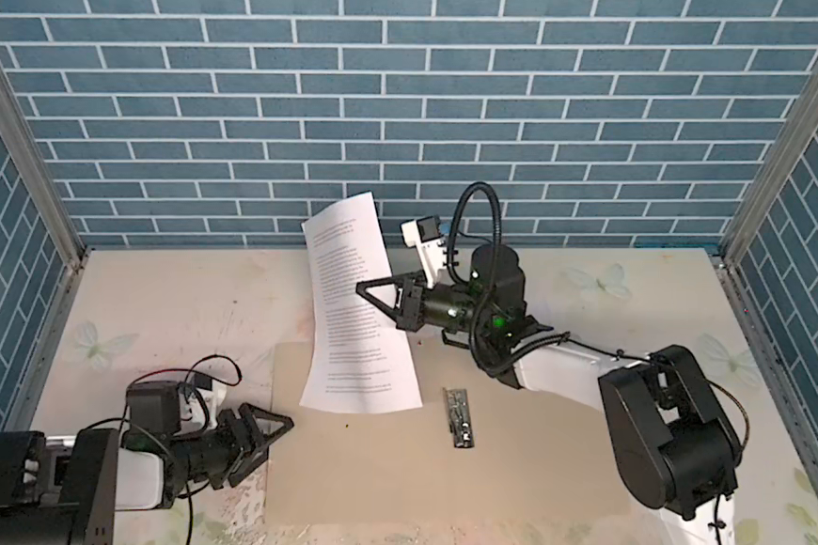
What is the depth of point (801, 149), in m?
1.09
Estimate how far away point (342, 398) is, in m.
1.02
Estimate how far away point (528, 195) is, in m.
1.19
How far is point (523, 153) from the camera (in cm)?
112.1
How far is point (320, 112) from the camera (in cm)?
106.3
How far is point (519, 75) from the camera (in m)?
1.02
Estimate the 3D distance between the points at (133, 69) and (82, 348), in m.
0.44
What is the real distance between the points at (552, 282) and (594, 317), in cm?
9.9
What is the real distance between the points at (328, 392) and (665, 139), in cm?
66.6
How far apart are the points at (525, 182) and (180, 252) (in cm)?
62.7
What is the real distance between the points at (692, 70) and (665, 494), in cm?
69.5
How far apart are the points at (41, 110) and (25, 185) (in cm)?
13.6
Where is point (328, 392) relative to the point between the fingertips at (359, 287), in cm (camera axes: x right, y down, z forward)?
-4.9, 15.5, 9.7
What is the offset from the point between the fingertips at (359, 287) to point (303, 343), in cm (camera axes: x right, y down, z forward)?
-9.5, 8.5, 16.4
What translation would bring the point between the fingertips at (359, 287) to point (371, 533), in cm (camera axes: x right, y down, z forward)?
1.7, 32.6, -3.5
